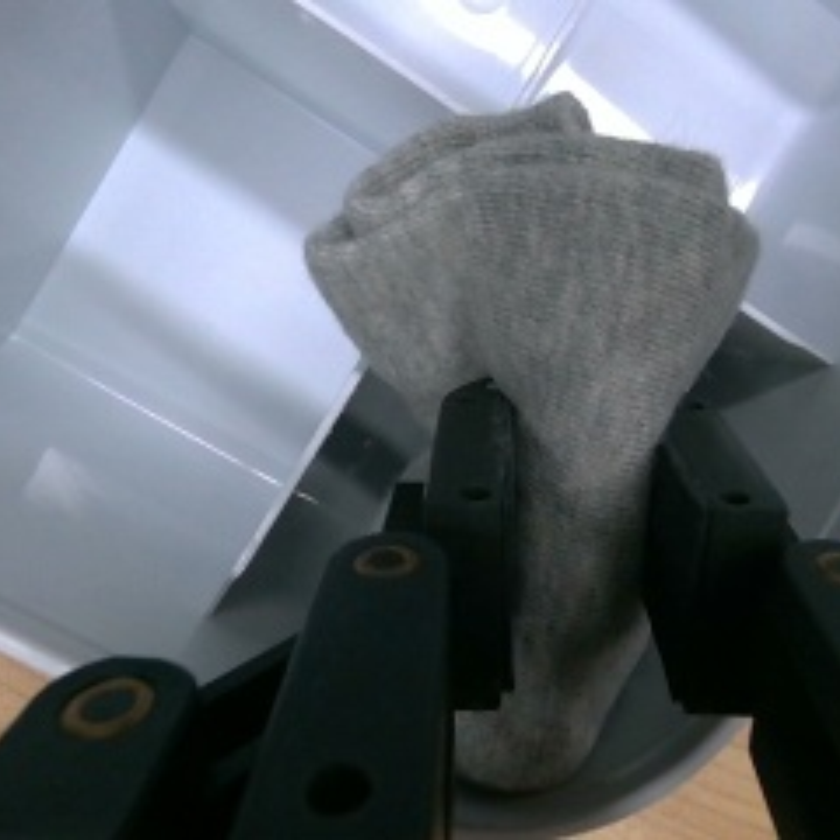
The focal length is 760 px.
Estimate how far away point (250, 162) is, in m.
0.148
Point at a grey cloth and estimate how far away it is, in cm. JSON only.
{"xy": [533, 253], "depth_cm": 8.6}
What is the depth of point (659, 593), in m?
0.089
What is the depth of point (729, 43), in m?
0.160
